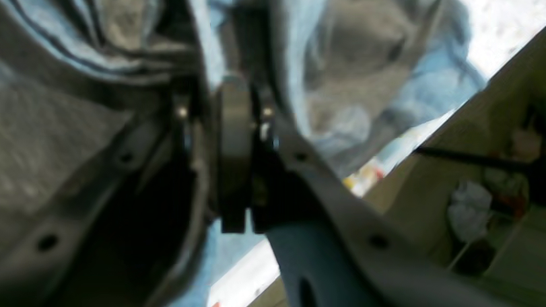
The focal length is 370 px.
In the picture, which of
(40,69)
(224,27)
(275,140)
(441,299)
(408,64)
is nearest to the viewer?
(441,299)

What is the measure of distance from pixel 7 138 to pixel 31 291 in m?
0.11

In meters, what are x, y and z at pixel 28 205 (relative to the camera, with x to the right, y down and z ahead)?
(-0.098, 0.021, 0.136)

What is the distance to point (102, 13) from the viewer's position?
119 mm

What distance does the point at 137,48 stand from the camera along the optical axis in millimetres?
124

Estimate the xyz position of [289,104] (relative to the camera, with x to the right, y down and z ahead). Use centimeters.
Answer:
(0.8, -2.5, 18.5)

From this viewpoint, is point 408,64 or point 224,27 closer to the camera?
point 224,27

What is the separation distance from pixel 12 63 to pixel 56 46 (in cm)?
2.2

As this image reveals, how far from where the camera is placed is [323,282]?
7.5 centimetres

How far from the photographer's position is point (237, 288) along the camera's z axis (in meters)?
0.21

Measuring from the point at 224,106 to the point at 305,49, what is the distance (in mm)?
102

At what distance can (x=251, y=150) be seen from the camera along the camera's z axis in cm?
9.7

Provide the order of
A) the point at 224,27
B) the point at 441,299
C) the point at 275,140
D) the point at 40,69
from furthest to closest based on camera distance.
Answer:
the point at 224,27
the point at 40,69
the point at 275,140
the point at 441,299

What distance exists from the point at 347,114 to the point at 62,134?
0.14 metres

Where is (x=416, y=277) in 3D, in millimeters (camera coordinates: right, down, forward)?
(22, 19, 64)

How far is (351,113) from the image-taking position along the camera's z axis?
0.20 metres

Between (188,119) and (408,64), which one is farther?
(408,64)

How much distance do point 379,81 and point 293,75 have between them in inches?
2.68

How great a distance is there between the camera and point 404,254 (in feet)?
0.23

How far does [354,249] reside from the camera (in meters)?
0.07

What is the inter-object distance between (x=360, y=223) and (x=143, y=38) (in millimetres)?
98

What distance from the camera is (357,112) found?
20.1cm
